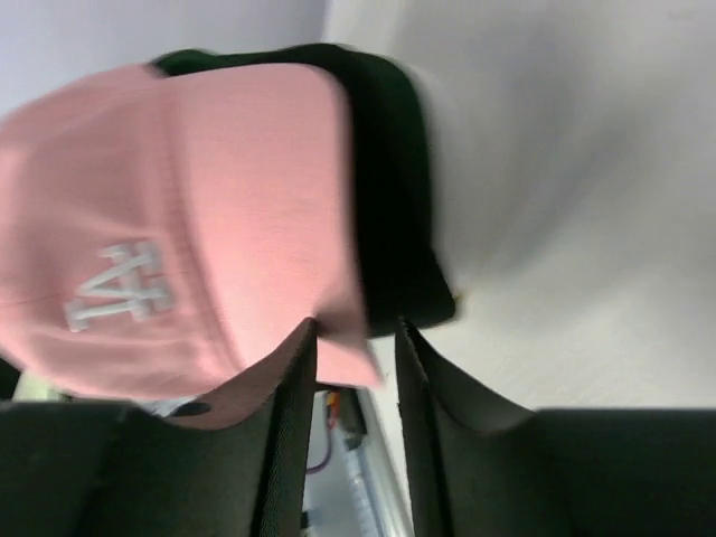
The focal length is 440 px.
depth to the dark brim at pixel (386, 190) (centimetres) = 16.9
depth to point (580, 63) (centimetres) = 18.7
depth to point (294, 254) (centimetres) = 14.8
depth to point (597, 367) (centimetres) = 19.1
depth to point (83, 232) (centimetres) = 17.6
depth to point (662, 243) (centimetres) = 16.0
